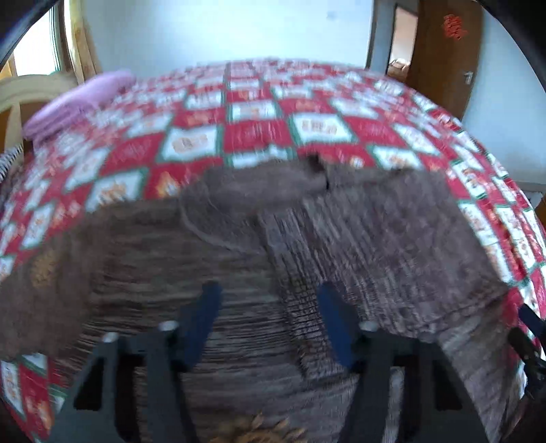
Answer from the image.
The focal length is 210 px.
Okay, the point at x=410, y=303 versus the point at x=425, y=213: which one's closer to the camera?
the point at x=410, y=303

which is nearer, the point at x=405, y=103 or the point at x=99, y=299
the point at x=99, y=299

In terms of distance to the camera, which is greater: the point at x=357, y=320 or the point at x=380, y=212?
the point at x=380, y=212

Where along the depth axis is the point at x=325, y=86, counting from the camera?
~442 mm

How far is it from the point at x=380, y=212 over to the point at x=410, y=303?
~83 mm

